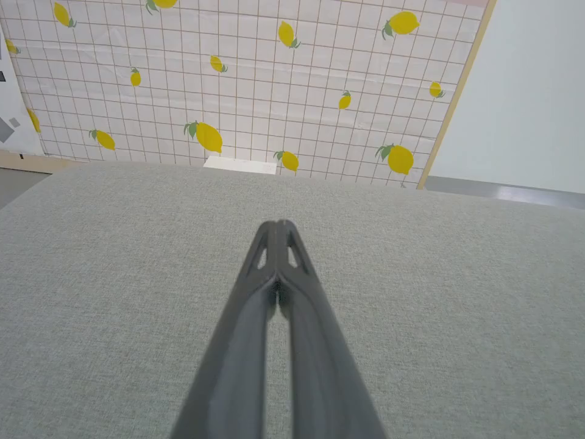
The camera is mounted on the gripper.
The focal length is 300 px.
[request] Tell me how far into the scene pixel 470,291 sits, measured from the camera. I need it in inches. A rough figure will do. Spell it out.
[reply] ten inches
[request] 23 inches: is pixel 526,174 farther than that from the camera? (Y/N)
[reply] Y
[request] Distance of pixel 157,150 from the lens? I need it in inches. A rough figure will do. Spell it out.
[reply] thirty-five inches
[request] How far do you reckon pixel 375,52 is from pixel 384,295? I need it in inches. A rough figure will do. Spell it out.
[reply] twenty-eight inches
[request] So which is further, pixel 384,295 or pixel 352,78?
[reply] pixel 352,78
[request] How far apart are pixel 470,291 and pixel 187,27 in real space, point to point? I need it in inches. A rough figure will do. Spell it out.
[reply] thirty-two inches
